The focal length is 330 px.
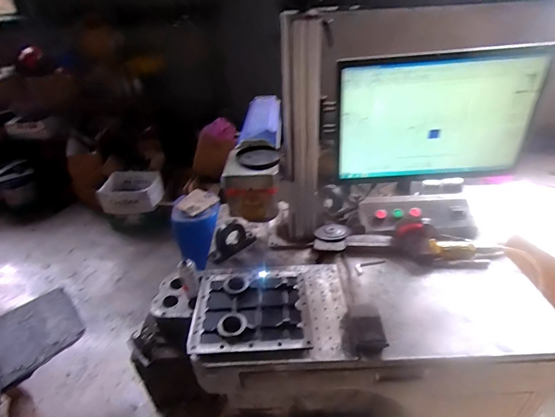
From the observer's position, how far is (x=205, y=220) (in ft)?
5.193

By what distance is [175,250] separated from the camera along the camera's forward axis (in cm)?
188.6

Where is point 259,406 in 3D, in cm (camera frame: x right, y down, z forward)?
(-5.9, 66.7, 112.1)

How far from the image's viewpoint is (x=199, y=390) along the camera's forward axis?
1.266 m

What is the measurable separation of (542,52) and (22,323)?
1.570 m

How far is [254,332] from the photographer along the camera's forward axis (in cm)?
66.9

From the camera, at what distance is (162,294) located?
119.5cm

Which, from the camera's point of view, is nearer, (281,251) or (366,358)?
(366,358)

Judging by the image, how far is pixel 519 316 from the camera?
715mm

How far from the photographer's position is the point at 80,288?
1723 millimetres

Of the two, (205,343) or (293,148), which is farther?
(293,148)

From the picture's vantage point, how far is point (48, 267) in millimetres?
1863

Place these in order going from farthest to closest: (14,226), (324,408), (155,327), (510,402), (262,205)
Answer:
(14,226) → (155,327) → (324,408) → (510,402) → (262,205)

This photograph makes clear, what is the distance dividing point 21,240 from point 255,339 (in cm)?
198.0

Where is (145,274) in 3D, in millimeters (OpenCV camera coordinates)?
(-716, 356, 1805)

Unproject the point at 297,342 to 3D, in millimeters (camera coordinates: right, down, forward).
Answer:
(40, 263, 649)

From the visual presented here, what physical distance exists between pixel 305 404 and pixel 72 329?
31.42 inches

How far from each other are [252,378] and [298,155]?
516mm

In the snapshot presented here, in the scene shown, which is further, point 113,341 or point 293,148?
point 113,341

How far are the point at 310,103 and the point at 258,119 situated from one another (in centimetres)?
18.3

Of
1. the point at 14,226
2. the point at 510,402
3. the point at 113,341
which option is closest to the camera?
the point at 510,402

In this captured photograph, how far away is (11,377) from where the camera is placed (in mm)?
948

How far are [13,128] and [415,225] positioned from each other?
206.5 centimetres
